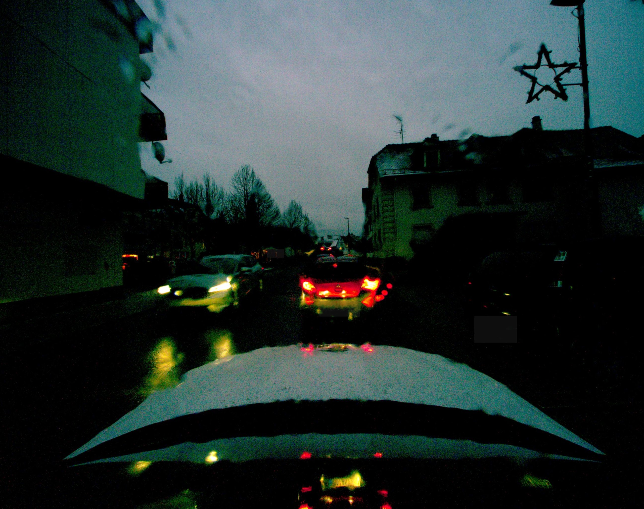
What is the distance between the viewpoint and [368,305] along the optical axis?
4.89 metres

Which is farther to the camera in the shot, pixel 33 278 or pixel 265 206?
pixel 265 206

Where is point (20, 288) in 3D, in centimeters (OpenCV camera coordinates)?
(-747, 82, 613)

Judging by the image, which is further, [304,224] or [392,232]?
[304,224]

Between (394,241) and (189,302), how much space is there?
13.3m

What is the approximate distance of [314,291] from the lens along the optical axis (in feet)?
16.6

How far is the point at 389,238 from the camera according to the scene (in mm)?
16547

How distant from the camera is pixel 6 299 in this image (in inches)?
230

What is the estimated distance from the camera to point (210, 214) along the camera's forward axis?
13044 mm

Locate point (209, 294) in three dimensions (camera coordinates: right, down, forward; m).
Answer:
(-2.93, 1.04, 6.40)

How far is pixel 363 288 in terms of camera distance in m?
4.97

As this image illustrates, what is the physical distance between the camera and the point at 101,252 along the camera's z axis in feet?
27.4

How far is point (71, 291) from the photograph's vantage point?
24.0 ft

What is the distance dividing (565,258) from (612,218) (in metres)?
18.2

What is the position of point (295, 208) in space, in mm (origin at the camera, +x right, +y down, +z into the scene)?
(-5158, -8806, 47242)

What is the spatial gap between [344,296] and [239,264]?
16.3 feet

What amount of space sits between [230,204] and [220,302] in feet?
69.8

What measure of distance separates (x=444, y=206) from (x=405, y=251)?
3.92 meters

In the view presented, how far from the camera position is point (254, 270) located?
853 cm

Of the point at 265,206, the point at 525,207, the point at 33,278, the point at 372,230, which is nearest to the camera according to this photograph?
the point at 33,278

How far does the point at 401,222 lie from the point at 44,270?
1643cm

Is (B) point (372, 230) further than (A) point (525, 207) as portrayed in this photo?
Yes

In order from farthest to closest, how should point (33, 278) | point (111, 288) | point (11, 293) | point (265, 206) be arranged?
point (265, 206) > point (111, 288) > point (33, 278) > point (11, 293)
